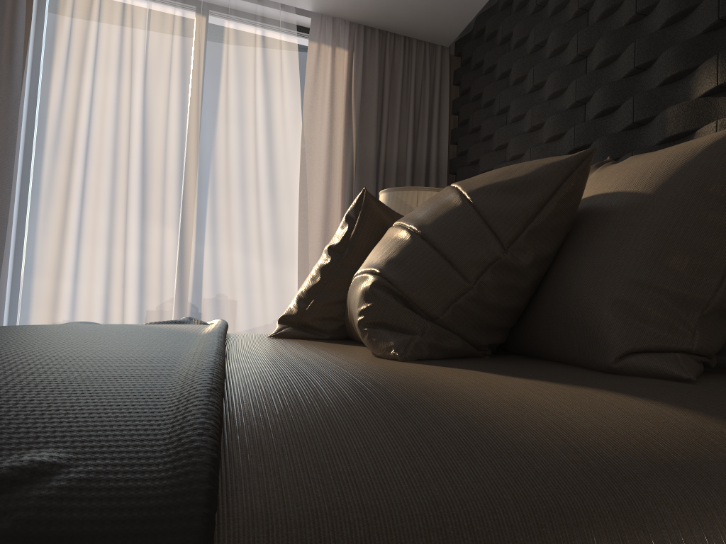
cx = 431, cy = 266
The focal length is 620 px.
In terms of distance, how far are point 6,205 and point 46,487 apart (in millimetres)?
3259

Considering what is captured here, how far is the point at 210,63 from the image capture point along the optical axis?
3.62 metres

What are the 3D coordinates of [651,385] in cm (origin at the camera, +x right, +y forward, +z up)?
(30, 87, -17)

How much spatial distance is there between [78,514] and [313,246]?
3.45 metres

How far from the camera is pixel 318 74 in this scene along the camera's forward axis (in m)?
3.84

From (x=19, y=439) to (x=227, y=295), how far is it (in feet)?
10.6

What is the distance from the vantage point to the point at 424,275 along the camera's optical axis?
1144 mm

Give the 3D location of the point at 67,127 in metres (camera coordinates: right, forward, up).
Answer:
(-1.88, 3.22, 0.71)

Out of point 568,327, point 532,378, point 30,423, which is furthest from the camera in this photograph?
point 568,327

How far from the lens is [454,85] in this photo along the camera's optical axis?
414 centimetres

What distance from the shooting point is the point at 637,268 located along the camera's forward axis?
1027mm

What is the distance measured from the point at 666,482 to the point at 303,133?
353 cm

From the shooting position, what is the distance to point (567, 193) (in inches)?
44.8

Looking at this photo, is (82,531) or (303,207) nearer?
(82,531)

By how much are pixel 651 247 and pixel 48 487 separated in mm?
895

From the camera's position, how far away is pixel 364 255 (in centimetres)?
154

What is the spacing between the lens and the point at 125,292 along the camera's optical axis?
3372mm

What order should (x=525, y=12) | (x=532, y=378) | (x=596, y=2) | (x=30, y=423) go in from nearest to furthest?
(x=30, y=423), (x=532, y=378), (x=596, y=2), (x=525, y=12)

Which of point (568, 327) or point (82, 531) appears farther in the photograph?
point (568, 327)

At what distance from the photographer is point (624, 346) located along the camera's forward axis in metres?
0.97

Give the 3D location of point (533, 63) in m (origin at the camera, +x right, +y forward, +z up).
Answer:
(0.50, 3.06, 0.99)

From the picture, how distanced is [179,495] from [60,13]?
3.66m

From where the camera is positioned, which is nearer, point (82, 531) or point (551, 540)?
point (82, 531)
